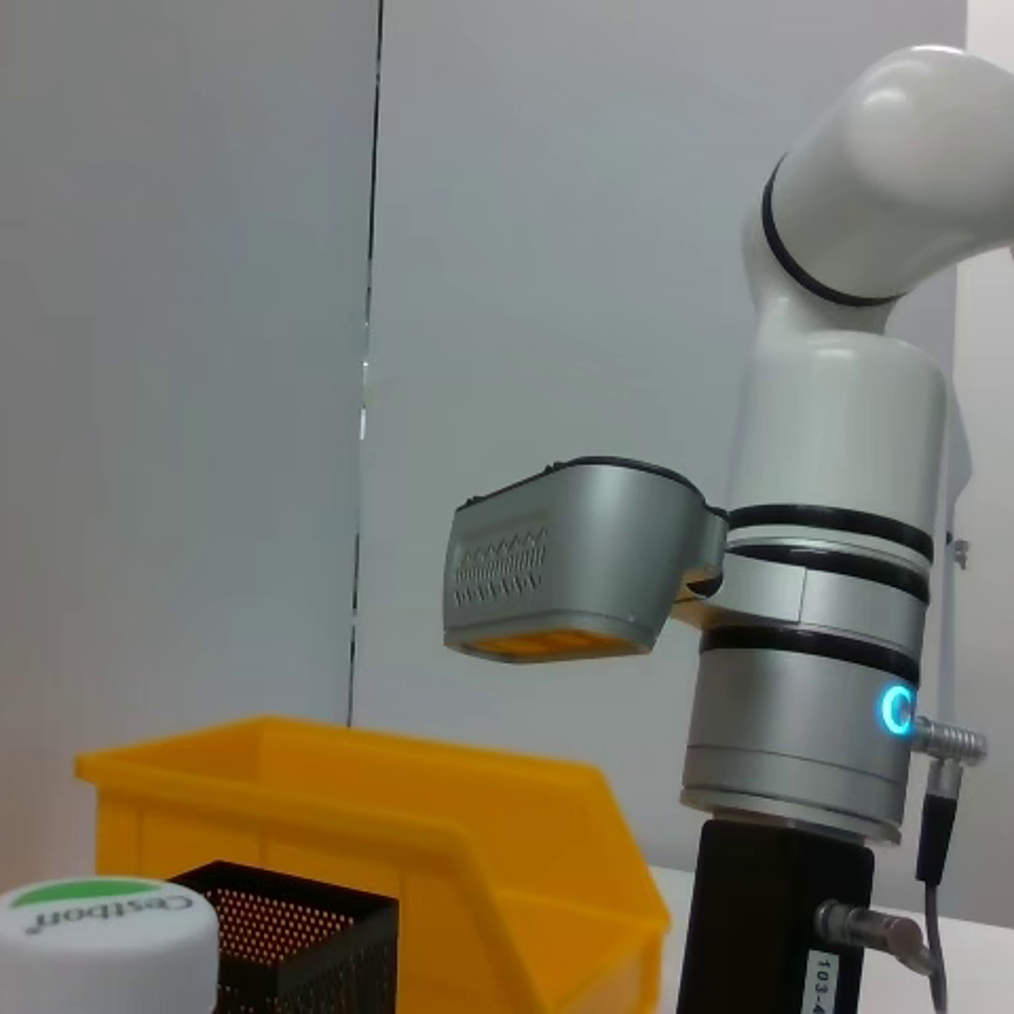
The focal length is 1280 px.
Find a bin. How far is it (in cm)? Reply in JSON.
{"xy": [387, 827], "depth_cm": 46.5}
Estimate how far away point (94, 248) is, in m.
0.70
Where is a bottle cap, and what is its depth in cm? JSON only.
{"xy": [94, 939], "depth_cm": 16.2}
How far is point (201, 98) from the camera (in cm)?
78.4
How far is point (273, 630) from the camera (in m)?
0.88
